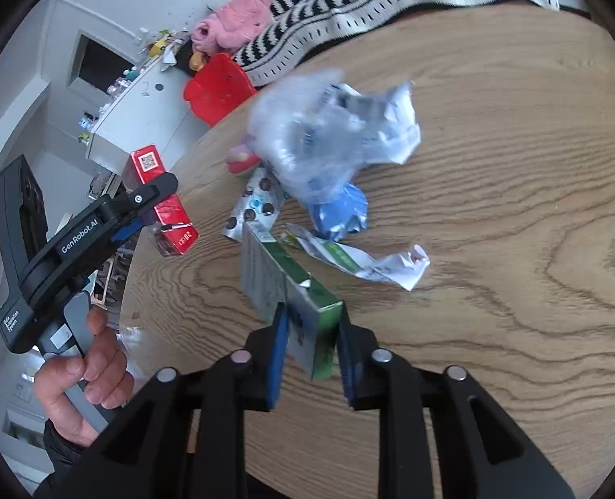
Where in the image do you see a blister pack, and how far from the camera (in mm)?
(256, 209), 199 mm

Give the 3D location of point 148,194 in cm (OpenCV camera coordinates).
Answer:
(-11.1, -3.8, 14.2)

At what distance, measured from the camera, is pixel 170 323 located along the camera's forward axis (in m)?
0.28

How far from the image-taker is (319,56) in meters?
0.32

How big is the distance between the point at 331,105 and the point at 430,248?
0.10m

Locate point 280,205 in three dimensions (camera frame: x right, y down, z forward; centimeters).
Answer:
(-2.3, -3.8, 21.3)

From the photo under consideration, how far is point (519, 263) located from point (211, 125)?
1.24 m

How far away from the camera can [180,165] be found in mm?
578

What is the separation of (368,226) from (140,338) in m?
0.43

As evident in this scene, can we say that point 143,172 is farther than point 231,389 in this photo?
Yes

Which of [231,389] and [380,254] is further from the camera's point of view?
[380,254]

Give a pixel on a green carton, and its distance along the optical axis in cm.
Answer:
(294,293), 11.3 cm

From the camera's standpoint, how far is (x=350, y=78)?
0.24 m

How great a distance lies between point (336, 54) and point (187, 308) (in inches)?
16.35

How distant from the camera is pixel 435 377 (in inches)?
2.70

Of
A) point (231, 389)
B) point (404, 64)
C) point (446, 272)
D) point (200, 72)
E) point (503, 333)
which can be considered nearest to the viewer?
point (231, 389)

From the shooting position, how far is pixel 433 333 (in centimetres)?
10.5

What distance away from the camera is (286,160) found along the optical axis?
14.4 cm

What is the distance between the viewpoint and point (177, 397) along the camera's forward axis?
58 mm
